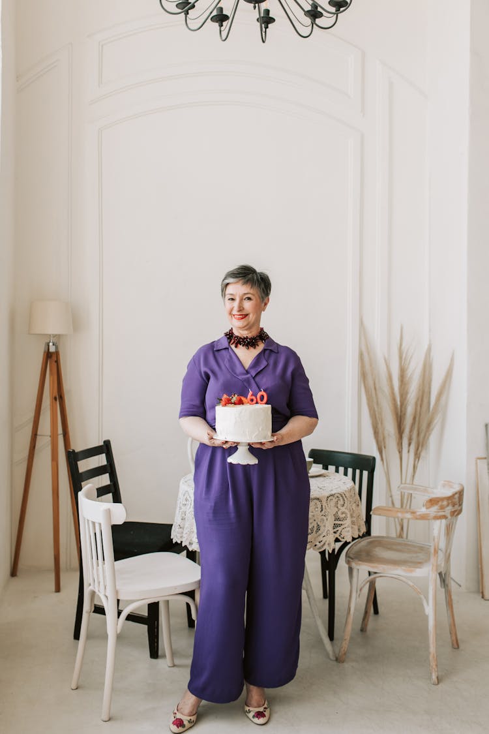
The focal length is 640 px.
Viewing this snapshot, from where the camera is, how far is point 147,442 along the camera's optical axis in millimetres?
3963

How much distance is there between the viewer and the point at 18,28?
3.84 metres

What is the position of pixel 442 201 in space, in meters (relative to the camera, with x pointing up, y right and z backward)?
(1.02, 1.23, -3.96)

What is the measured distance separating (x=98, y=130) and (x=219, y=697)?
10.4 ft

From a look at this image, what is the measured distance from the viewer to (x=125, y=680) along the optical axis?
8.69ft

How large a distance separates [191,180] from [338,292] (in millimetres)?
1153

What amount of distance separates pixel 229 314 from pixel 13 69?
236 centimetres

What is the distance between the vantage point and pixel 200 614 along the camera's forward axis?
235 centimetres

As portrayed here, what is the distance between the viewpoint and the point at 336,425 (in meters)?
4.07

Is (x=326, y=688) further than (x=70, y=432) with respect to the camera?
No

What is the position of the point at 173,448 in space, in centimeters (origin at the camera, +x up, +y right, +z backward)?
(-51, -44, -398)

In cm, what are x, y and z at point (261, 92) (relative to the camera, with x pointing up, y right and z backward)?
(170, 10, -397)

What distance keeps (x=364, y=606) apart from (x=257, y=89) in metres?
3.11

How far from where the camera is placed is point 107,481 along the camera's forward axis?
153 inches

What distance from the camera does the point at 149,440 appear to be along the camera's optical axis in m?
3.96

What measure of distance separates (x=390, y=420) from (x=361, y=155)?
1.70 meters

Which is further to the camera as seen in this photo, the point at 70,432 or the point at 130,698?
the point at 70,432

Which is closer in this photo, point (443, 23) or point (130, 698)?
point (130, 698)

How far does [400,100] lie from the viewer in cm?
409

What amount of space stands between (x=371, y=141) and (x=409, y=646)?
9.70ft

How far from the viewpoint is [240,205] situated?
13.1 ft
